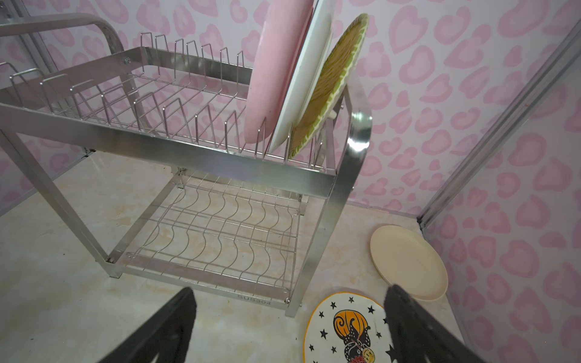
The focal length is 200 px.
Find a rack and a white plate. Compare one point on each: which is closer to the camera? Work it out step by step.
Rack: at (188, 241), depth ~ 50.8 cm
White plate: at (319, 34), depth ~ 17.3 cm
Compare the depths: 17.3 < 50.8
Closer to the camera: white plate
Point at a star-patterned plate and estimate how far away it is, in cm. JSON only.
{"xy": [348, 335], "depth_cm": 40.8}
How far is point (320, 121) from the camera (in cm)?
19.9
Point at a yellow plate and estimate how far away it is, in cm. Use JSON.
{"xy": [408, 263], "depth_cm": 55.6}
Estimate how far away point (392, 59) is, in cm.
45.6
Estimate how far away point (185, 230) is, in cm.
52.8
